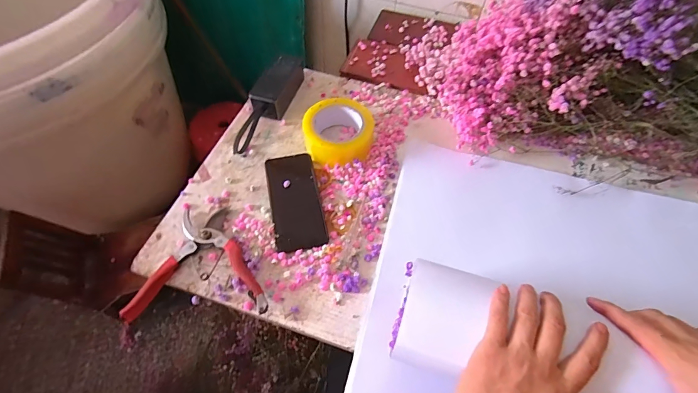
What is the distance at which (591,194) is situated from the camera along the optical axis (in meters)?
0.548

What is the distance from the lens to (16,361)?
95.2 cm

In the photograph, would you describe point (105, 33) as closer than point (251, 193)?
No

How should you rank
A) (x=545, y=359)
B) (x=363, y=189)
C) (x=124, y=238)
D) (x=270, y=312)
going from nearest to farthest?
(x=545, y=359)
(x=270, y=312)
(x=363, y=189)
(x=124, y=238)

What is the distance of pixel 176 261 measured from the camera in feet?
1.563

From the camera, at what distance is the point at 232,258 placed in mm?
471

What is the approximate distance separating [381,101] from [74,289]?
87.6 cm

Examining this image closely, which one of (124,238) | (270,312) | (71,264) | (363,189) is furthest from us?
(124,238)

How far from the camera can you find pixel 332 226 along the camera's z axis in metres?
0.517

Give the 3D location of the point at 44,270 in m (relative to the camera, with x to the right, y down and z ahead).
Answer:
(-0.719, 0.176, 0.829)

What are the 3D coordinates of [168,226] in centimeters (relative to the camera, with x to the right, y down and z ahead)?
(-26.6, 4.4, 51.7)

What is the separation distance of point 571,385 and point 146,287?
18.87 inches

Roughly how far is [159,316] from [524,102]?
3.615ft

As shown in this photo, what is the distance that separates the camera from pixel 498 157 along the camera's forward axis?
59.4 cm

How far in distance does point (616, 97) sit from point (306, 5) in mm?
780

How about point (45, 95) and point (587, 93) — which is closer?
point (587, 93)

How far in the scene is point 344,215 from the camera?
1.727ft

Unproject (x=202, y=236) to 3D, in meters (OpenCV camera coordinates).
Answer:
(-0.206, 0.057, 0.494)

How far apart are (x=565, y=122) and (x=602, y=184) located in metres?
0.129

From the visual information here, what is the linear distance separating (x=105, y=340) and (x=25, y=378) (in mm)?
201

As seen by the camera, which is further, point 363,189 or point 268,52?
point 268,52

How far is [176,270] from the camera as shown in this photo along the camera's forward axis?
18.83 inches

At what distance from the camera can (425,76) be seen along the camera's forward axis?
65.4cm
